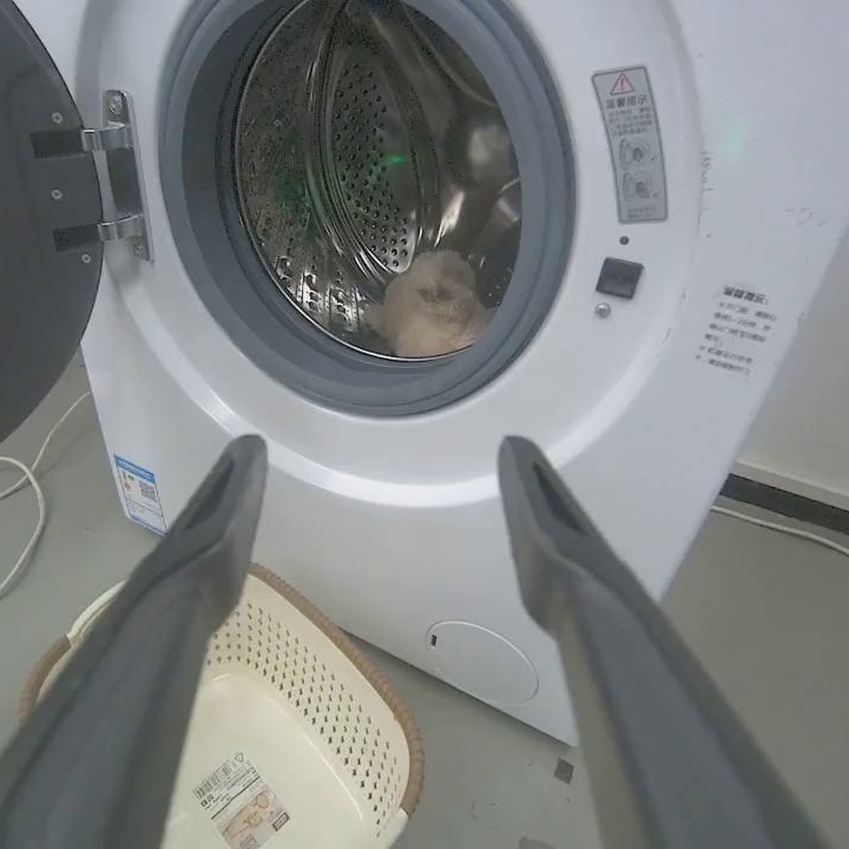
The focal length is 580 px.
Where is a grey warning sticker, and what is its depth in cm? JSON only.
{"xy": [630, 144], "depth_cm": 31.2}
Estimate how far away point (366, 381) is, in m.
0.52
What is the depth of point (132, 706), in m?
0.06
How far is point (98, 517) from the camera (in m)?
0.82
